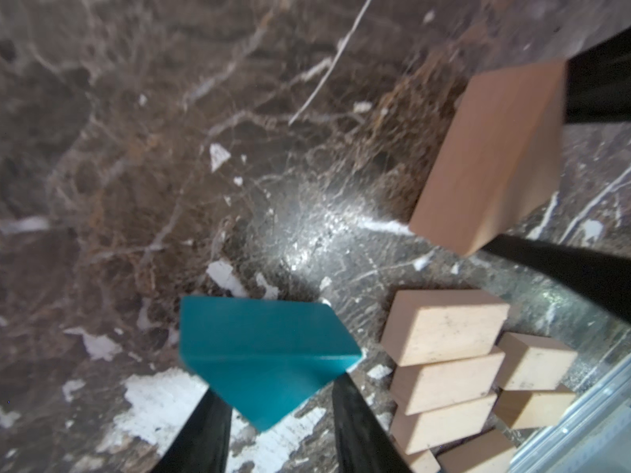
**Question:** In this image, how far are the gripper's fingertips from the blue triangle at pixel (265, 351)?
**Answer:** 3.2cm

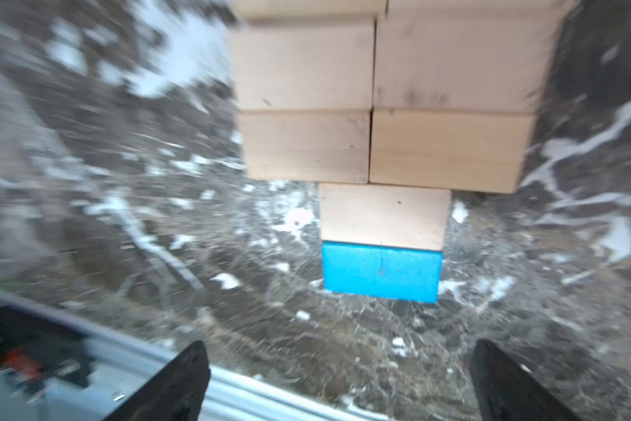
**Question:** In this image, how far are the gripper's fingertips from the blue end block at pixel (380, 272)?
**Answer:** 5.0cm

